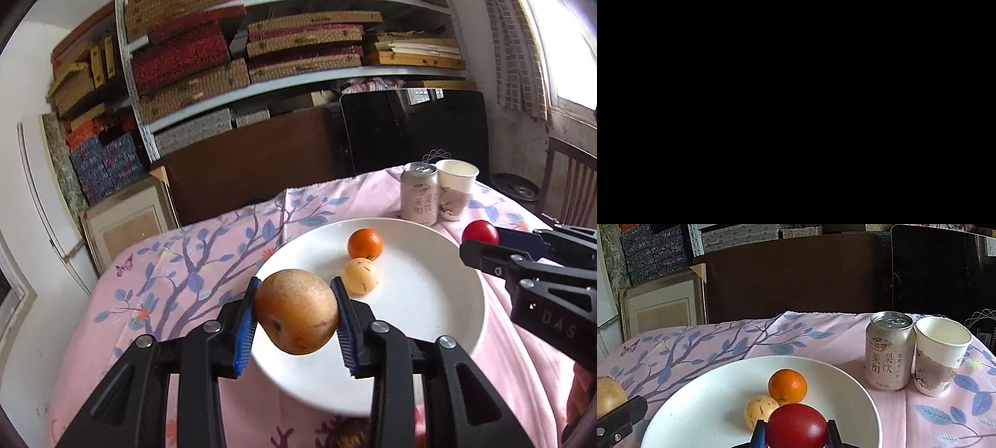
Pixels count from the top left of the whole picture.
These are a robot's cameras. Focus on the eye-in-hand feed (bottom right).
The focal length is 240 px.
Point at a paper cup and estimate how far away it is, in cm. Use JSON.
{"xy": [941, 355], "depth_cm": 23.2}
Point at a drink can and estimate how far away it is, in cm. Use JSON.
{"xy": [890, 351], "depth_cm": 26.4}
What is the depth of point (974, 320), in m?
0.829
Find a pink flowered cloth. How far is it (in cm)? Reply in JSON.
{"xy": [970, 432], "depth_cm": 20.6}
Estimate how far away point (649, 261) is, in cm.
115.0
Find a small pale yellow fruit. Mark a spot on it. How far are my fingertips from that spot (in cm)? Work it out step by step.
Where the fingertips would meet: at (798, 433), depth ≈ 12.9 cm
Small pale yellow fruit: at (758, 411), depth ≈ 24.4 cm
Ahead = object depth − fingertip depth = 24.4 − 12.9 = 11.5 cm
Right of the fingertips ≈ -4.1 cm
Down from the fingertips ≈ 1.0 cm
Total distance = √(ahead² + right² + down²) = √(11.5² + (-4.1)² + 1.0²) = 12.2 cm
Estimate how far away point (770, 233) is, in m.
0.980
